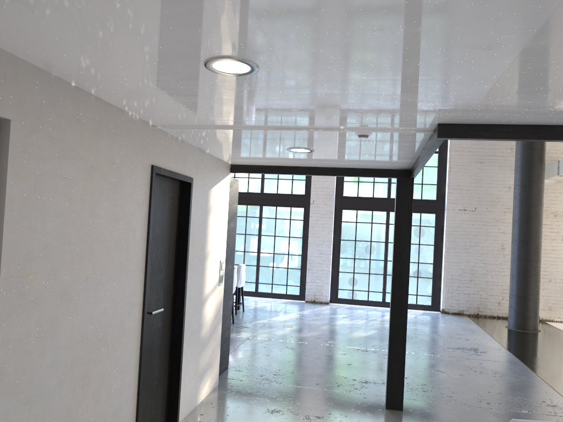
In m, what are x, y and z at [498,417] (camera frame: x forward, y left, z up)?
(4.53, -2.02, -1.85)

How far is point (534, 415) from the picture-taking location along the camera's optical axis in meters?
4.64

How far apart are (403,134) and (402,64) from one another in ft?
4.28

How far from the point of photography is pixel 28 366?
218 cm

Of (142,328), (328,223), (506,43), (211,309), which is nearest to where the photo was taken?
(506,43)

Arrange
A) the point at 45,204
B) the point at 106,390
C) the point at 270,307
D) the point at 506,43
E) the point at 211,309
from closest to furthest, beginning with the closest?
the point at 506,43, the point at 45,204, the point at 106,390, the point at 211,309, the point at 270,307

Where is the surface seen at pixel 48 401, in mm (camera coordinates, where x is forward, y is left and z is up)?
(2321, 1111, -874)

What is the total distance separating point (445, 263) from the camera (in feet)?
35.2

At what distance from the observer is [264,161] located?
470 cm

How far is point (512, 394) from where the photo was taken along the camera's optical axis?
5252 millimetres

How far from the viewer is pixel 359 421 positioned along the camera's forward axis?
4257 mm

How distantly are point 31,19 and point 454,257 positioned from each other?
10290mm

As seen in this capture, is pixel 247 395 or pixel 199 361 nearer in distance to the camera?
pixel 199 361

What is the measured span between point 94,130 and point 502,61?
1.98m

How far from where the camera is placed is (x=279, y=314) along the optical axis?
9427 millimetres

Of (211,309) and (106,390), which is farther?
(211,309)

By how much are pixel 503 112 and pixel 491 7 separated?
4.04 feet

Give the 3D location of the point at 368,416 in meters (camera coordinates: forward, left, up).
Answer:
(4.38, -0.78, -1.78)

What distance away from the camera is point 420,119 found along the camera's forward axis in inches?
107

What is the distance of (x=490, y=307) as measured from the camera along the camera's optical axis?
1052 cm

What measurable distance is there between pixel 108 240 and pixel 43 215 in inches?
23.1

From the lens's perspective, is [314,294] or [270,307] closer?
[270,307]

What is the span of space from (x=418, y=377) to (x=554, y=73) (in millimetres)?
4555
